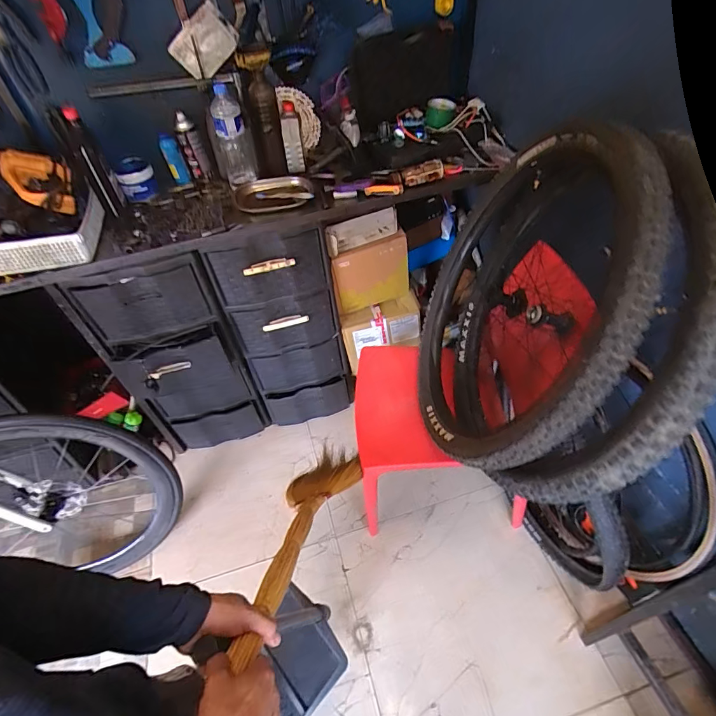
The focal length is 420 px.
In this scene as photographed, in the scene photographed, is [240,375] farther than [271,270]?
Yes

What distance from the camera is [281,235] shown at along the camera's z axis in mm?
1052

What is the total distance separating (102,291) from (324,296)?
1.858ft

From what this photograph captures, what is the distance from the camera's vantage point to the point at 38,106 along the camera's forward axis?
101.3 centimetres

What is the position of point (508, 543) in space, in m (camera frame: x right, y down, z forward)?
(0.462, 0.569, 1.284)

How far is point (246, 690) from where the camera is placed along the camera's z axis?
0.420 meters

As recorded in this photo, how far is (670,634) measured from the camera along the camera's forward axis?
1.079 m

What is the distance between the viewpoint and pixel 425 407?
1.087 m

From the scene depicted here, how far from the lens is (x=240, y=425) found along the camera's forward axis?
1.518 metres

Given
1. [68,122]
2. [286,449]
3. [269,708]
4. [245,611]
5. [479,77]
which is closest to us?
[269,708]

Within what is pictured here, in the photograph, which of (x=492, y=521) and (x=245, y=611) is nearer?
(x=245, y=611)

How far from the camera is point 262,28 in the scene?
1008 millimetres

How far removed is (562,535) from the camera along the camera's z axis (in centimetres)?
122.8

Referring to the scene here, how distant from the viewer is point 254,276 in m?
1.113

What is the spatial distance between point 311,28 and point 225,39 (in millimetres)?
212

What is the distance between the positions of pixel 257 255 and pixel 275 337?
0.963 ft

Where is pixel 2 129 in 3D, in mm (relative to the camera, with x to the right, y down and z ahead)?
(-882, -568, 1039)

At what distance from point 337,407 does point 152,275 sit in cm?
80.9

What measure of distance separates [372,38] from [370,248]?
549mm

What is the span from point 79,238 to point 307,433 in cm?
95.1

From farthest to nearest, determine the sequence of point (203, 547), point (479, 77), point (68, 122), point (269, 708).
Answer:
point (203, 547)
point (479, 77)
point (68, 122)
point (269, 708)

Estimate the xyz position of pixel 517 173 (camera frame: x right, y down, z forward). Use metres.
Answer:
(0.367, -0.422, 0.959)

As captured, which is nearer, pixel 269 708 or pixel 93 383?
pixel 269 708
